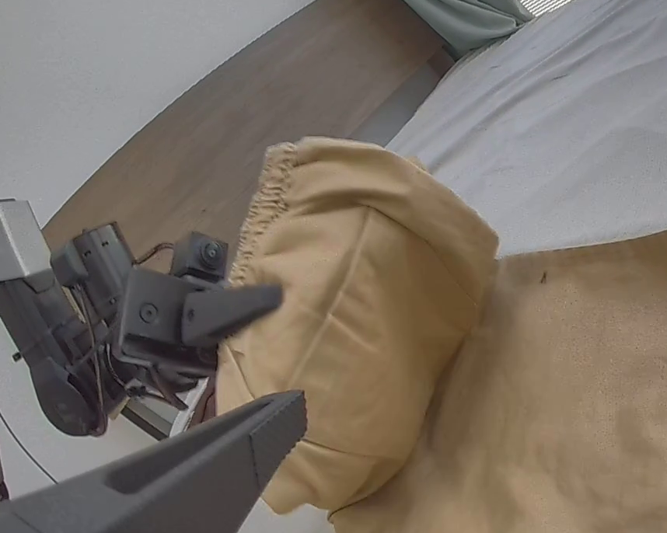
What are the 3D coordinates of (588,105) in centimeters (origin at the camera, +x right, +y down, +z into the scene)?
(29.1, -18.9, 38.2)

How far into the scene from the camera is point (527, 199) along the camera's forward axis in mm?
367

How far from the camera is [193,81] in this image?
1.06 meters

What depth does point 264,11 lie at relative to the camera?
112.5 cm

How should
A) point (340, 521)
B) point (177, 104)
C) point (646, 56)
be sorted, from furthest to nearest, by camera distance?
1. point (177, 104)
2. point (646, 56)
3. point (340, 521)

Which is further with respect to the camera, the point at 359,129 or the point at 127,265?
the point at 359,129

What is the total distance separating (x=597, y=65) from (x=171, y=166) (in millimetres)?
962

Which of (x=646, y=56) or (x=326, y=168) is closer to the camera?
(x=326, y=168)

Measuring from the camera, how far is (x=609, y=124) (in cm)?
32.2

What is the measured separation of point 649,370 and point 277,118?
1091 mm

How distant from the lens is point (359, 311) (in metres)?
0.21

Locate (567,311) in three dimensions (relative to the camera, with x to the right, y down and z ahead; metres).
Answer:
(0.147, 0.034, 0.231)

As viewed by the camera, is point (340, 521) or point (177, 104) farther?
point (177, 104)

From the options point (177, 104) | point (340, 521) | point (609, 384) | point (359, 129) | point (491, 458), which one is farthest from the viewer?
point (359, 129)

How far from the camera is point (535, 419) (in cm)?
21.5

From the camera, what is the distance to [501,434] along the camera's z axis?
231mm

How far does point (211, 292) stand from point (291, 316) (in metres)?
0.05

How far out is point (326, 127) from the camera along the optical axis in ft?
3.72

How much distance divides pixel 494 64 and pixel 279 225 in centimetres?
91.7

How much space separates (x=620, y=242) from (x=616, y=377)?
0.282 ft

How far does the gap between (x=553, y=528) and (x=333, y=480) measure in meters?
0.12

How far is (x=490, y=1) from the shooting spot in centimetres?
103.1

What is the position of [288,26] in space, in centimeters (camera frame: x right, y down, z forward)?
(-17.7, -69.6, 112.0)
